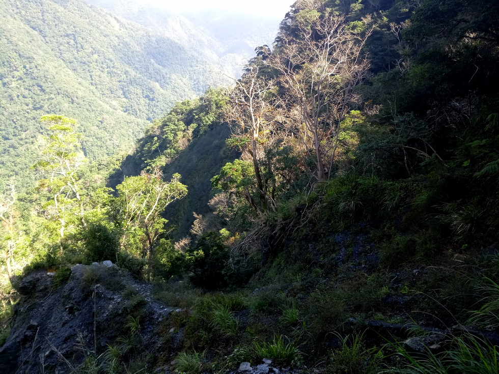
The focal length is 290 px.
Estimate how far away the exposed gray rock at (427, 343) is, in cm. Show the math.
Edges: (406, 346), (446, 337)
Real span ≈ 37.6 cm
Apparent span = √((446 - 406)² + (346 - 337)²) = 41 px
Distance = focal length × real span / apparent span = 290 × 37.6 / 41 = 266.0 cm
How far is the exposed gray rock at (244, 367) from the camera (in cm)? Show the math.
Edges: (237, 369), (252, 369)
Real span ≈ 16.7 cm
Apparent span = 252 - 237 = 15 px
Distance = focal length × real span / apparent span = 290 × 16.7 / 15 = 322.9 cm
